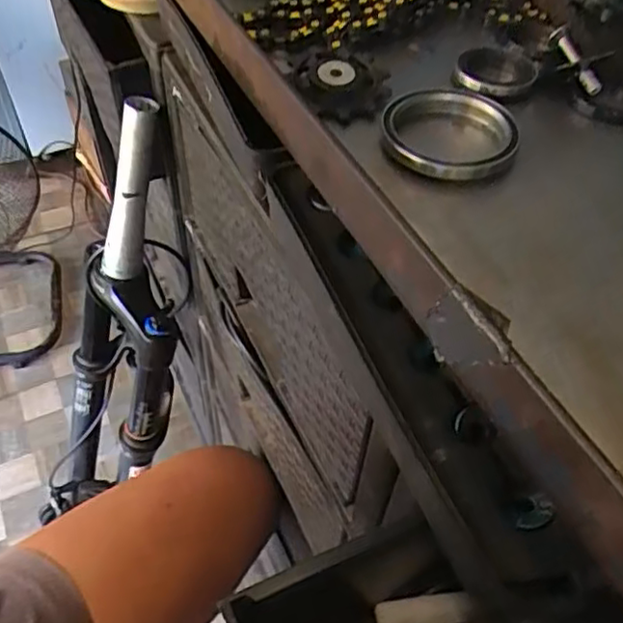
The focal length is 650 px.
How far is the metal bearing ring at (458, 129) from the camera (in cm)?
24.0
